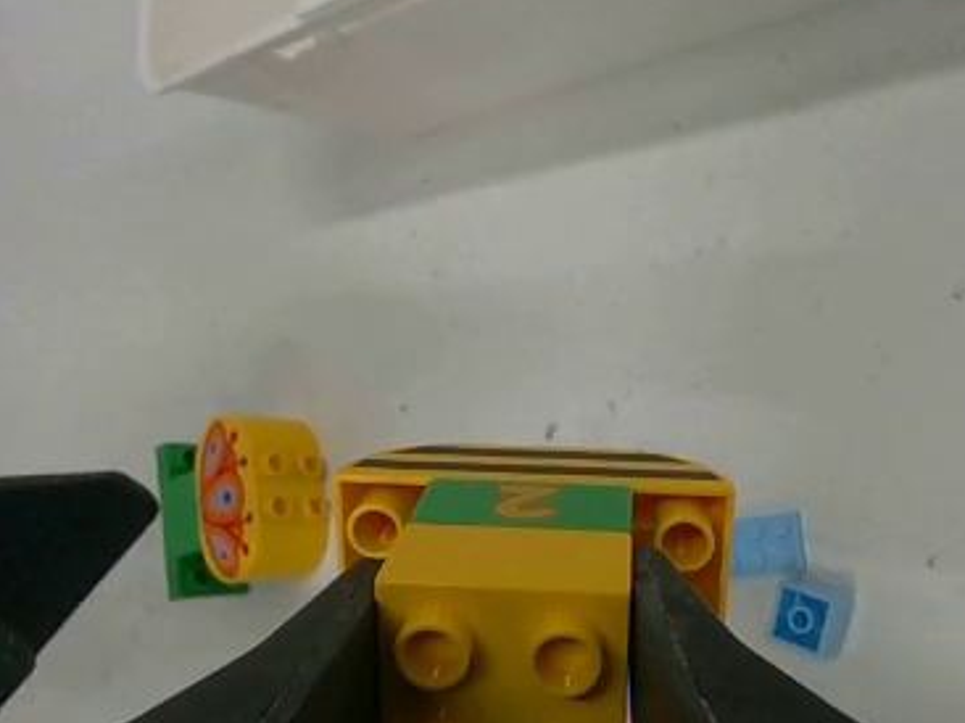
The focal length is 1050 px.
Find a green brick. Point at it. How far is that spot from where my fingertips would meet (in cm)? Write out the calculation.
Where the fingertips would meet: at (511, 575), depth ≈ 14.9 cm
Green brick: at (518, 505), depth ≈ 15.2 cm
Forward = object depth − fingertip depth = 15.2 − 14.9 = 0.3 cm
Right of the fingertips ≈ 0.1 cm
Down from the fingertips ≈ -1.0 cm
Straight-line distance = √(forward² + right² + down²) = √(0.3² + 0.1² + (-1.0)²) = 1.0 cm
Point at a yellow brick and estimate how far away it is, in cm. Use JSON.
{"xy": [504, 618], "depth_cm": 12.7}
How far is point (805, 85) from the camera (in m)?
0.273
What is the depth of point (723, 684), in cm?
9.5
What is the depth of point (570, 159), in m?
0.325
